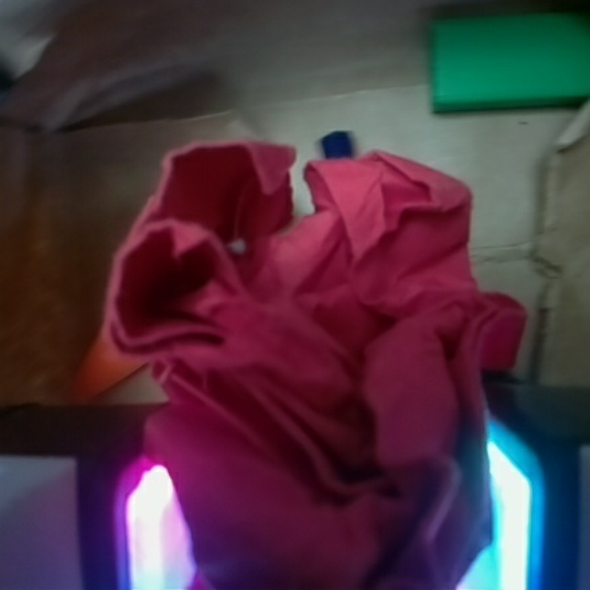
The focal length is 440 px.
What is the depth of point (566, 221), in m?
0.154
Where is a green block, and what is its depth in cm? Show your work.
Pixel: (530, 59)
Opposite edges: (520, 15), (525, 106)
Apparent span = √((525 − 520)² + (106 − 15)²) = 91 px
Physical span ≈ 3.0 cm
Depth = focal length × physical span ÷ apparent span = 440 × 3.0 ÷ 91 = 14.5 cm
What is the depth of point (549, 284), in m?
0.159
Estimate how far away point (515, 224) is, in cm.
15.9
